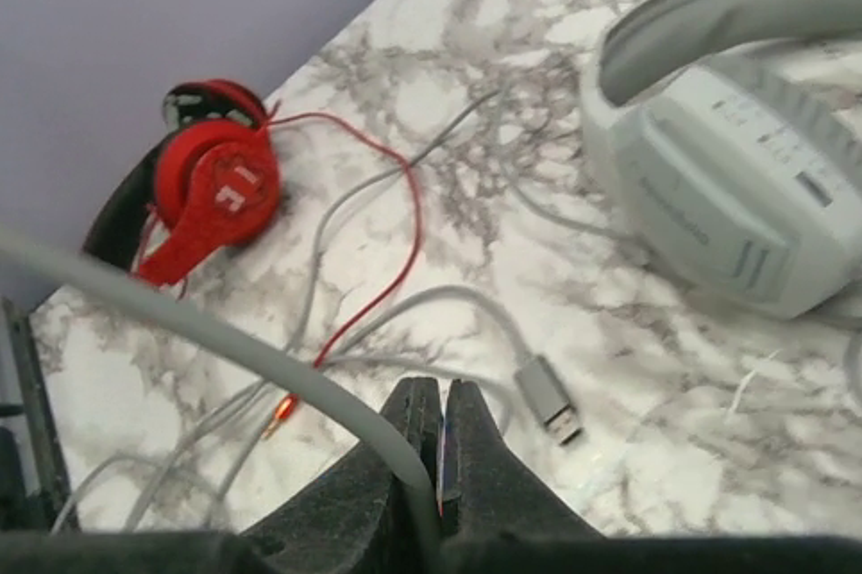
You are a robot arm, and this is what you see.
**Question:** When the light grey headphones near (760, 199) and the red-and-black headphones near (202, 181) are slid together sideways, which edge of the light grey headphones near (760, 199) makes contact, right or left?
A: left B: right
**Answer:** A

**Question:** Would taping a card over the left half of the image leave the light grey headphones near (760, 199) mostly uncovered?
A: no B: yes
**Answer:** B

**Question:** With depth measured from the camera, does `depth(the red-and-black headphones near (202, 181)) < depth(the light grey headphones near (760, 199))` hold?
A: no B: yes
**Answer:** A

